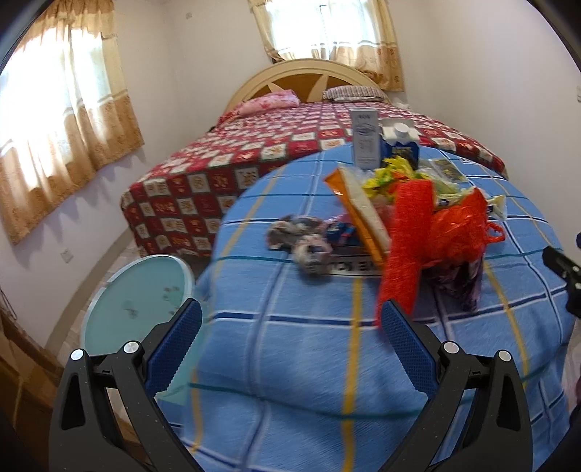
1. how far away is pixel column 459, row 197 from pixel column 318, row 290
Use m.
about 0.190 meters
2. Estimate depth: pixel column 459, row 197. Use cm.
about 19.7 centimeters
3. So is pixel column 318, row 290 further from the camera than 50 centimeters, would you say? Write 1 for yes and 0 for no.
0
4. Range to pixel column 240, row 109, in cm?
about 192.5 centimeters
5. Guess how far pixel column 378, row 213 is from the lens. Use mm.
about 214 millimeters
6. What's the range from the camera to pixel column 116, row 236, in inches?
about 58.4 inches
